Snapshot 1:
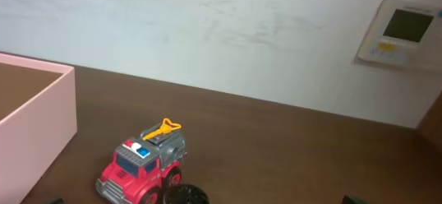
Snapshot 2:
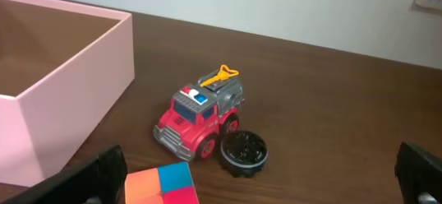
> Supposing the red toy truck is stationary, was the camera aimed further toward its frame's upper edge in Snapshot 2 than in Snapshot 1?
no
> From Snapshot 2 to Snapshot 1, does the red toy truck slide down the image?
yes
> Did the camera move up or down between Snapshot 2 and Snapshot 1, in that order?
up
